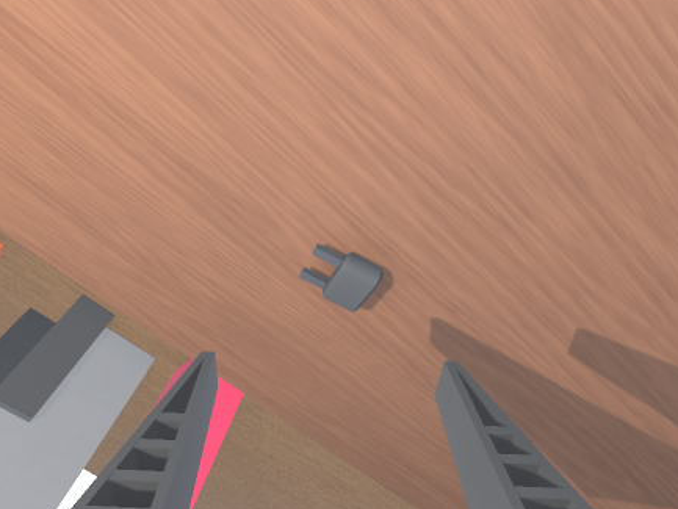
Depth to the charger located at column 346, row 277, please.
0.236 m

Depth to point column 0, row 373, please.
1.530 m

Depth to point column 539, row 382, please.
0.278 m

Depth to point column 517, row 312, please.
0.245 m

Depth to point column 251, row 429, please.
1.980 m

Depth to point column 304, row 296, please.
0.278 m

